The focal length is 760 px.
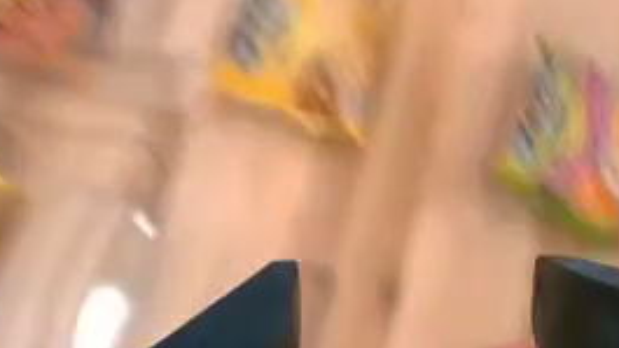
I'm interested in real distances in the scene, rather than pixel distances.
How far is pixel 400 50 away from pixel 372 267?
0.18 meters

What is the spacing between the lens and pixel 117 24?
0.59 m

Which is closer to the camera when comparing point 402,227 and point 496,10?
point 402,227

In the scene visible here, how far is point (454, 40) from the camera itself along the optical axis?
612mm

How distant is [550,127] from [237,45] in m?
0.24

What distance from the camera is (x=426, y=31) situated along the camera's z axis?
0.61 m

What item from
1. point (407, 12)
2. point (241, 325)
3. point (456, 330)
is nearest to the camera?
point (241, 325)

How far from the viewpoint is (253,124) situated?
1.859 feet

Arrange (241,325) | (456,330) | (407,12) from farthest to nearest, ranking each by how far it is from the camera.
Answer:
(407,12) → (456,330) → (241,325)

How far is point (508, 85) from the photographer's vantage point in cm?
60.3

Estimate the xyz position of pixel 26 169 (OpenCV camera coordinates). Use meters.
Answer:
(-0.197, -0.003, 0.538)

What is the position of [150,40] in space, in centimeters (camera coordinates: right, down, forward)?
(-12.0, -10.2, 58.3)

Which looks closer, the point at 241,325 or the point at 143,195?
the point at 241,325

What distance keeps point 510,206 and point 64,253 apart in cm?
32.1

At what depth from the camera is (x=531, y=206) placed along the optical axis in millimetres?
564

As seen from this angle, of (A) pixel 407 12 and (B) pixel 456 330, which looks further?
(A) pixel 407 12

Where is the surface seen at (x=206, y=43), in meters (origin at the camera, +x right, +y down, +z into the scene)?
(-0.078, -0.101, 0.587)

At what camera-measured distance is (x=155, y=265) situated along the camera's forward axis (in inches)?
20.52

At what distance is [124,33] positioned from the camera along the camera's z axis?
58.4 centimetres

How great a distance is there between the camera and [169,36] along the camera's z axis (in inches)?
23.09

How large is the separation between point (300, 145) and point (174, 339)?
19.17 inches

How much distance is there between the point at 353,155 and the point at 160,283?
0.550 feet

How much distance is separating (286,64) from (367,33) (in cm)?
6.9
